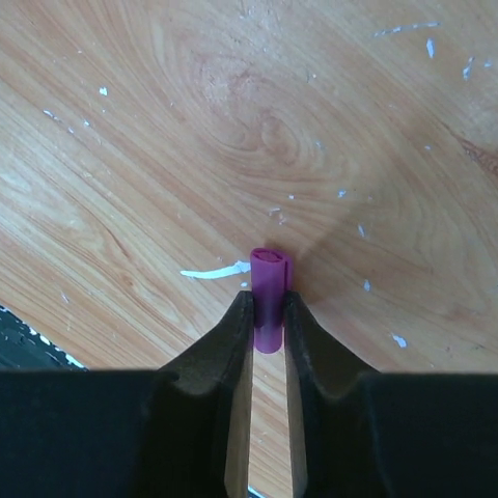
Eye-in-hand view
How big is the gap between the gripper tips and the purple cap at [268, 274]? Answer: That's about 0.7 in.
